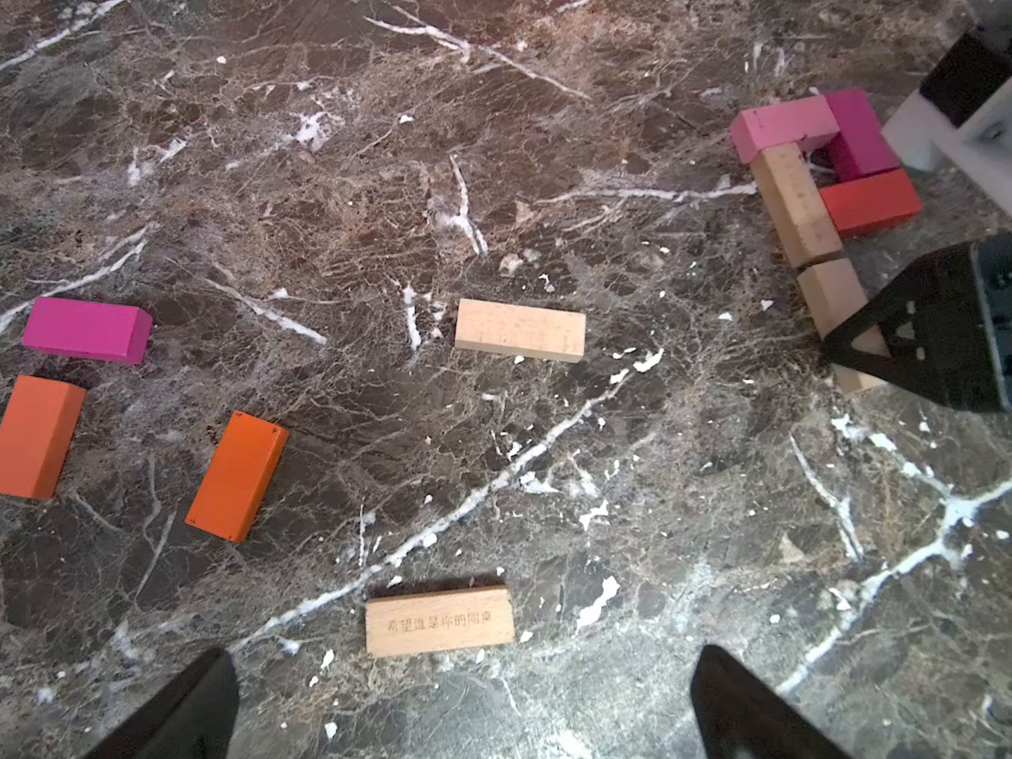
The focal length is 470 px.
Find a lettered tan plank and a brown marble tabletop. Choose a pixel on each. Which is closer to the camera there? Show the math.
Lettered tan plank: pixel (438, 620), depth ~ 23.8 cm
Brown marble tabletop: pixel (599, 506), depth ~ 26.6 cm
Depths: 23.8 < 26.6
Closer to the camera: lettered tan plank
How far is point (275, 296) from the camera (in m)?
0.289
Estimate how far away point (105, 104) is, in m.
0.317
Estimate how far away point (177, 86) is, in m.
0.321
